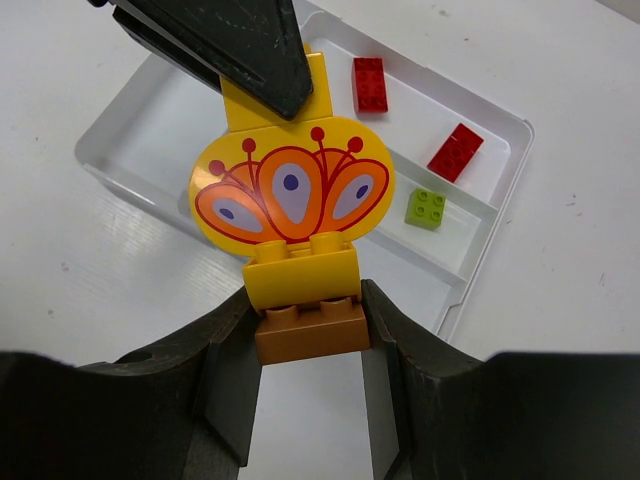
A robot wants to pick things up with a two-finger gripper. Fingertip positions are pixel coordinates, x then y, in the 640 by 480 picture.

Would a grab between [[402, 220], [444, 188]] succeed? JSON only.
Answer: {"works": false, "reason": "blocked"}

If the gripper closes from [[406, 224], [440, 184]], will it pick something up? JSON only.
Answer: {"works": false, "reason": "blocked"}

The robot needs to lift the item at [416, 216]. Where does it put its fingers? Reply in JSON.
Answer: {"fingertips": [[397, 203], [447, 219]]}

